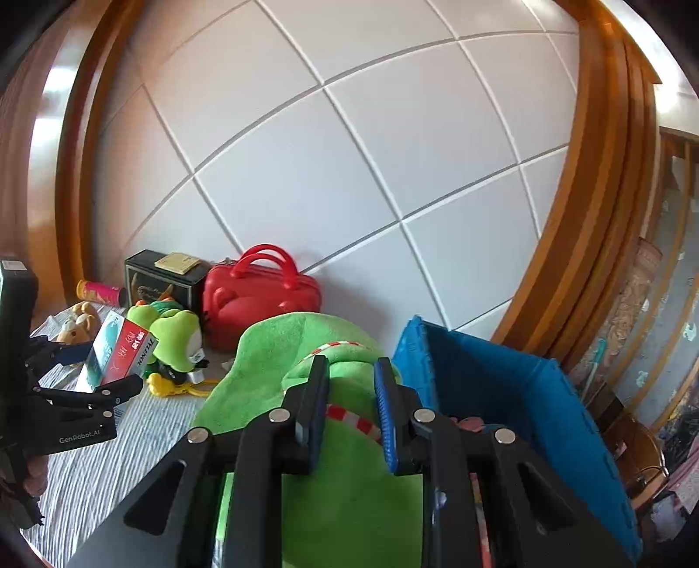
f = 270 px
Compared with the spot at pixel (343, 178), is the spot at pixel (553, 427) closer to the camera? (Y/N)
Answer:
Y
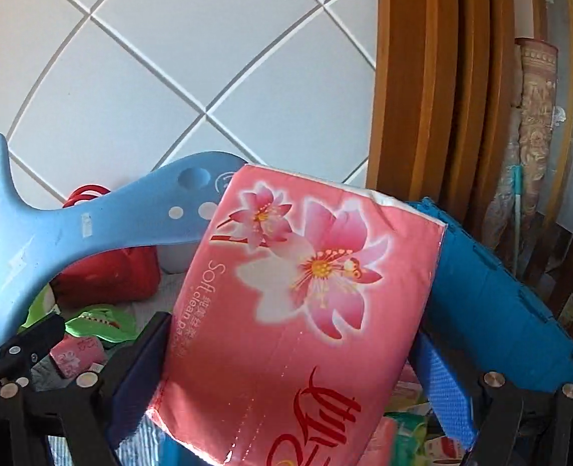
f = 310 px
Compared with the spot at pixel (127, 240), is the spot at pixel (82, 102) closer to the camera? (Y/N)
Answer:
N
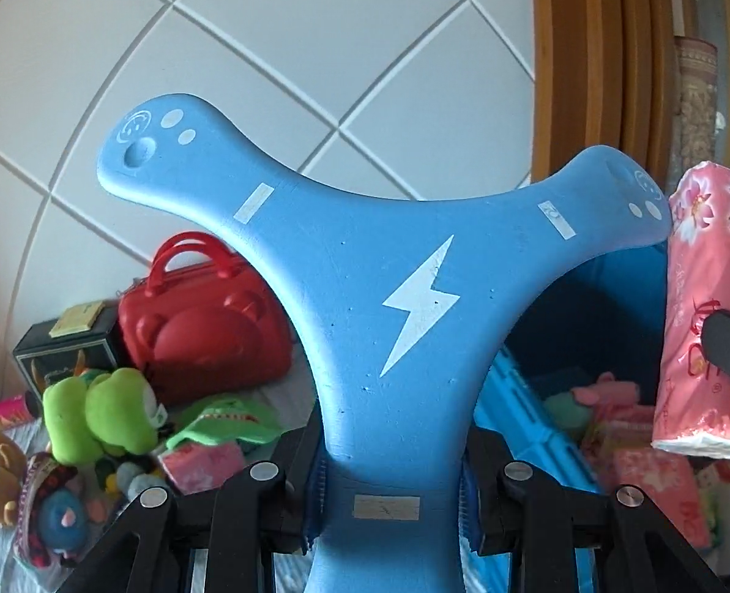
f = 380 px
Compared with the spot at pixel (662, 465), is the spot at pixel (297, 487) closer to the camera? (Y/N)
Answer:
Y
